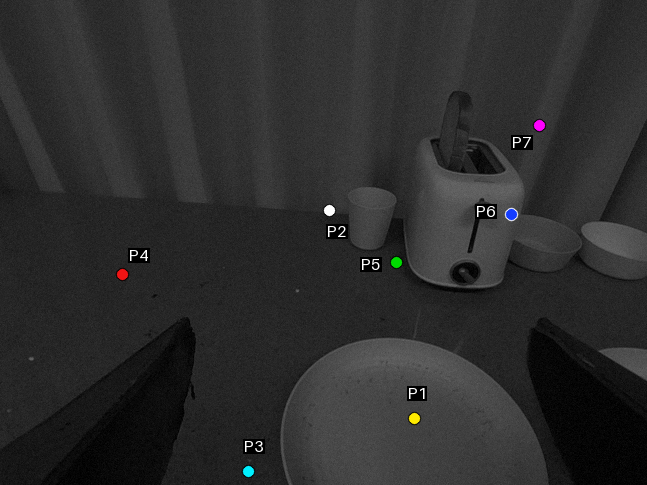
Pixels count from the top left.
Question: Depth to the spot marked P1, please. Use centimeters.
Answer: 39.9

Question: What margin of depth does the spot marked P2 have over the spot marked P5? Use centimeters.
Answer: 14.3

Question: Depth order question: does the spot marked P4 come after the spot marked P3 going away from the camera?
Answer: yes

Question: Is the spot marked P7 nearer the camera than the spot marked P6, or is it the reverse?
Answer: spot marked P6

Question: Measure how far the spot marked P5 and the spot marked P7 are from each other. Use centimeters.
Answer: 32.8

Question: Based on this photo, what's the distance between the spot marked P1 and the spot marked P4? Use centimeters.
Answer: 44.7

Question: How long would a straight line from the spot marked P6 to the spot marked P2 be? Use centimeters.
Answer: 35.7

